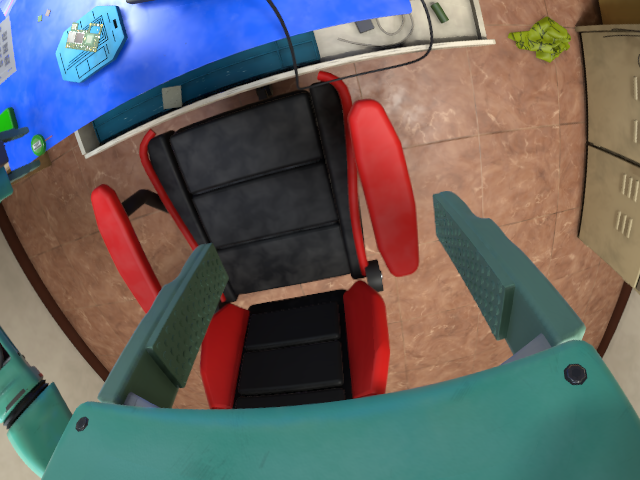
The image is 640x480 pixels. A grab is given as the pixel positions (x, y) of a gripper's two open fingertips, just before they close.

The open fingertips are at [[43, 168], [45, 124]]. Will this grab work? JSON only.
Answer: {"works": false, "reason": "slips"}

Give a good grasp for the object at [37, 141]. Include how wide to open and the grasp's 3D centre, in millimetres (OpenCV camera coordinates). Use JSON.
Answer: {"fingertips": [[36, 127], [43, 161]], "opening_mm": 59, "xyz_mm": [-459, -156, 359]}

